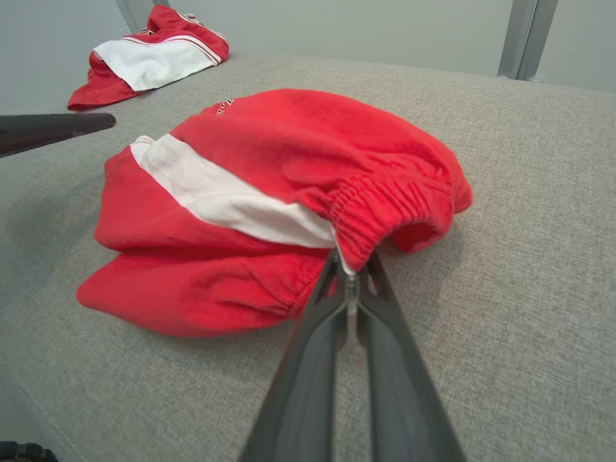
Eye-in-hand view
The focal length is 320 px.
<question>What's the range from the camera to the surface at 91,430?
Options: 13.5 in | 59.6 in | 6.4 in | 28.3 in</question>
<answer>6.4 in</answer>
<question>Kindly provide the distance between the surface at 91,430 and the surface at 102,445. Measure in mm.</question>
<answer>11 mm.</answer>
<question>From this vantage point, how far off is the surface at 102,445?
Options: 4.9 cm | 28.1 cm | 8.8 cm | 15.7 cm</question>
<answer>15.7 cm</answer>
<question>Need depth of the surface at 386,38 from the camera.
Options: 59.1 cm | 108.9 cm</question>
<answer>59.1 cm</answer>
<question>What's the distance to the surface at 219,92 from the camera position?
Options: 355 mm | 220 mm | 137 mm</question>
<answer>355 mm</answer>
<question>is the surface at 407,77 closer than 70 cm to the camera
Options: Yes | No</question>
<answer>Yes</answer>
